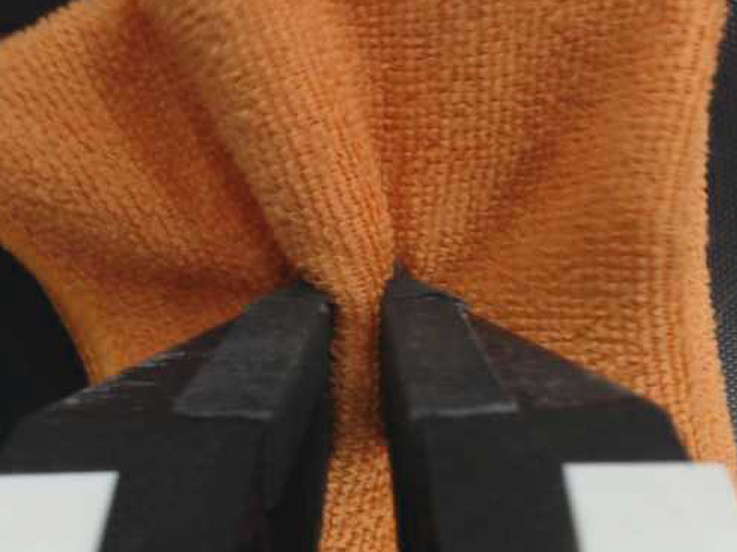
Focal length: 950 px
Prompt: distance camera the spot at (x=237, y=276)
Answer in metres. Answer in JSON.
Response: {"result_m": 0.155}

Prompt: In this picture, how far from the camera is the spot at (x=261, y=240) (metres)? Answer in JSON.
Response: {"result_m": 0.153}

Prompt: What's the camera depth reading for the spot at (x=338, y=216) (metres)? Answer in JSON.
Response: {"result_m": 0.144}

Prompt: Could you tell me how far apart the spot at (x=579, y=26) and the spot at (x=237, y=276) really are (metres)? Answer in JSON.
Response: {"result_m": 0.067}

